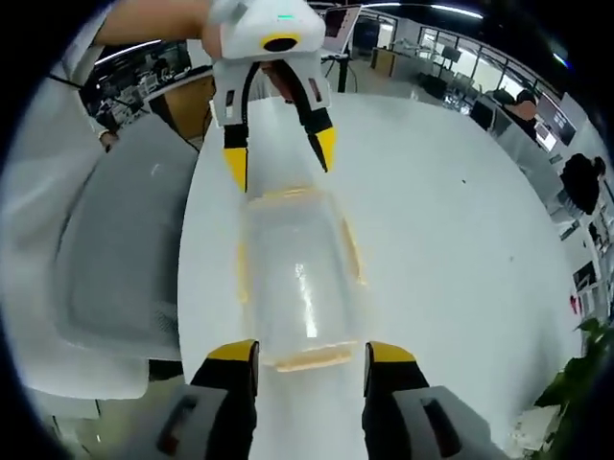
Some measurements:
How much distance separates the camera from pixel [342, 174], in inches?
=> 13.6 in
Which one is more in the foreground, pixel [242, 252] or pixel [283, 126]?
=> Pixel [242, 252]
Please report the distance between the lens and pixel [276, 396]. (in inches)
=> 7.2 in
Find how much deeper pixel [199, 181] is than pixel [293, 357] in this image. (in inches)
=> 5.4 in
